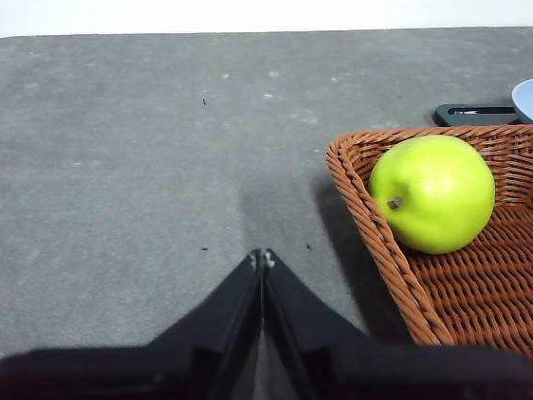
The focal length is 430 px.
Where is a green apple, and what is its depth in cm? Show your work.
Position in the image: (431, 183)
Endpoints: (406, 139), (465, 245)
Size in pixels = sqrt((465 - 406)^2 + (245 - 139)^2) = 121 px
True size: about 7.2 cm
Distance = focal length * true size / size in pixels = 430 * 7.2 / 121 = 25.6 cm
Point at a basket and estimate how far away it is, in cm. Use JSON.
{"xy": [489, 292], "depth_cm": 26.1}
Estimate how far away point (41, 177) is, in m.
0.374
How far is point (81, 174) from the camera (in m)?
0.378
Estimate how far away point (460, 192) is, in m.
0.245
